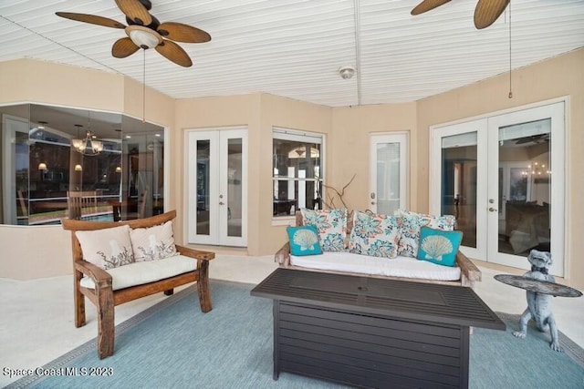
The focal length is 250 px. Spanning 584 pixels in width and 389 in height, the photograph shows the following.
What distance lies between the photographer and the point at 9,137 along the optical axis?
3.39 m

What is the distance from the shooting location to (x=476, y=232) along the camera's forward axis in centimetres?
396

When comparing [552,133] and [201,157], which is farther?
[201,157]

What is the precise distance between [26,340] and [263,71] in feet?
12.2

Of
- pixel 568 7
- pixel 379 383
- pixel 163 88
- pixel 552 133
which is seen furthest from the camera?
pixel 163 88

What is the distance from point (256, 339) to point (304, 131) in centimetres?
379

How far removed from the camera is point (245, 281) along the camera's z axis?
322cm

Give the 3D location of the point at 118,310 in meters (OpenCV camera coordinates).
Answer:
(-1.68, 1.12, 2.46)

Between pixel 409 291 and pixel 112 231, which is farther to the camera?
pixel 112 231

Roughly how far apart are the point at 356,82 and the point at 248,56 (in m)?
1.72

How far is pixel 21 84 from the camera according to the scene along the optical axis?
3.33 metres

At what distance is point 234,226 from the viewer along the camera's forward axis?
4715mm

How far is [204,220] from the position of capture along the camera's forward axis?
4.84 metres

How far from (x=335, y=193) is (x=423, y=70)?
8.46 feet

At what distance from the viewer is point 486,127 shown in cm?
382

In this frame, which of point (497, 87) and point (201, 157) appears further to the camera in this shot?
point (201, 157)

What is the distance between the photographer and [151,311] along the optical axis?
245cm

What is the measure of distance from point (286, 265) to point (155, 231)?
139 cm

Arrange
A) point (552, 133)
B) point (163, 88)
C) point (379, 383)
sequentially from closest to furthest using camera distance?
point (379, 383)
point (552, 133)
point (163, 88)

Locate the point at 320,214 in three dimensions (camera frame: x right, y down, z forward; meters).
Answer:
(0.34, 0.24, 2.98)

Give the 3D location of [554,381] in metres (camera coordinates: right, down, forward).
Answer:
(1.64, 1.17, 1.59)

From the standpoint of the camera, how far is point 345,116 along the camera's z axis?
5.12m

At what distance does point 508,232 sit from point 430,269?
93.2 inches
